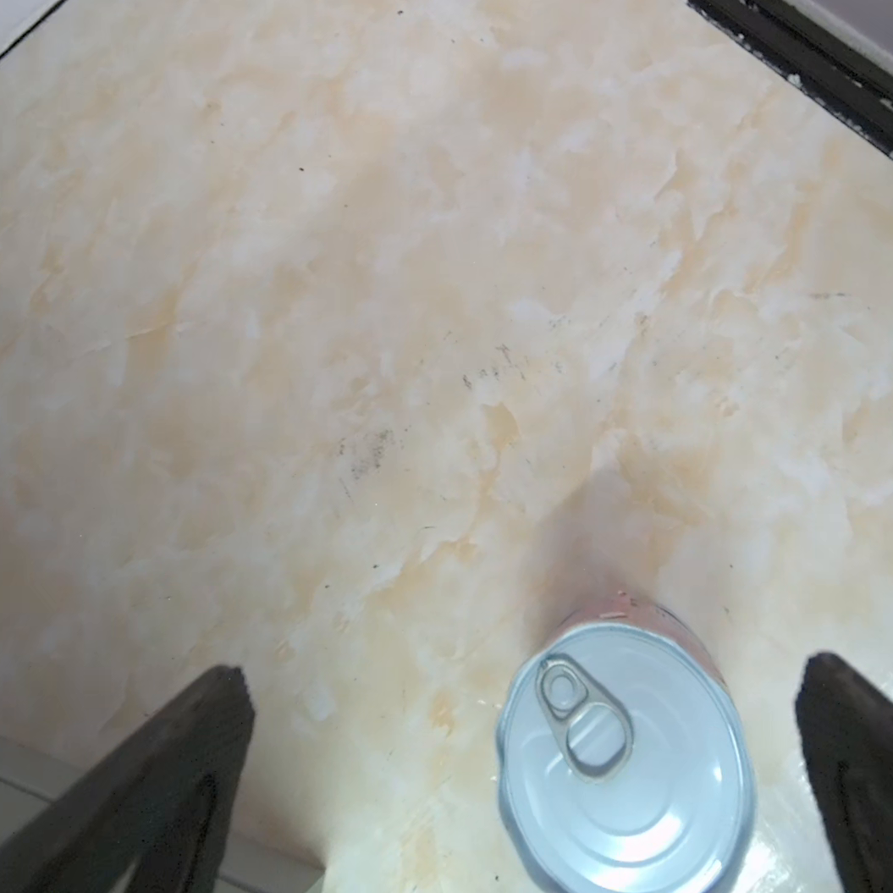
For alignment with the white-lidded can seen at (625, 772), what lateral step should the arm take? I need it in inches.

Should be 1.2 in right.

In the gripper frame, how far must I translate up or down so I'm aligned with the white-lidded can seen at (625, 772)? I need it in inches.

Go 3.2 in down.

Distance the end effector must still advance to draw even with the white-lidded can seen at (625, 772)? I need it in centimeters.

The white-lidded can seen at (625, 772): 3.4 cm.

